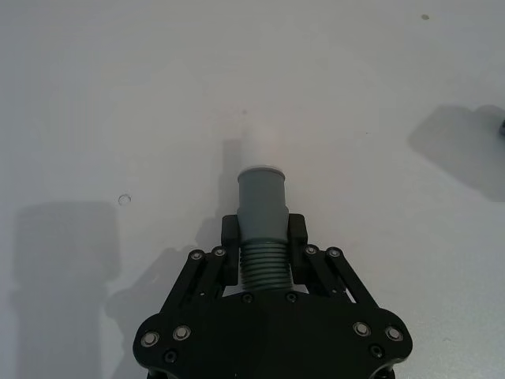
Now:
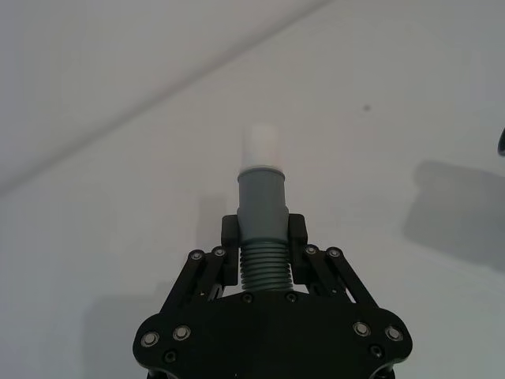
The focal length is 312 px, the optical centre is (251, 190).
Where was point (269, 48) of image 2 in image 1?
out of view
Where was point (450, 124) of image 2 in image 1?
out of view
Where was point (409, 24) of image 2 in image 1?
out of view
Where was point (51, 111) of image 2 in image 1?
out of view
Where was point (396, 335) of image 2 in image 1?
on the gripper
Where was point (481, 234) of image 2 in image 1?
out of view
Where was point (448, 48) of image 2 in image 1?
out of view
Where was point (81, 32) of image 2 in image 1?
out of view
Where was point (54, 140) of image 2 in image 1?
out of view
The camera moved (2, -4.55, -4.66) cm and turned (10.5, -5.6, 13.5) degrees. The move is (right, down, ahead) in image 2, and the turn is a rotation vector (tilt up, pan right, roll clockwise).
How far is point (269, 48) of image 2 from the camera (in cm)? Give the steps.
Same point in image 1: out of view, so can't triangulate
Depth ≈ 36.0 cm
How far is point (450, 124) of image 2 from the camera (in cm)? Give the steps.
Same point in image 1: out of view, so can't triangulate
Depth ≈ 27.7 cm
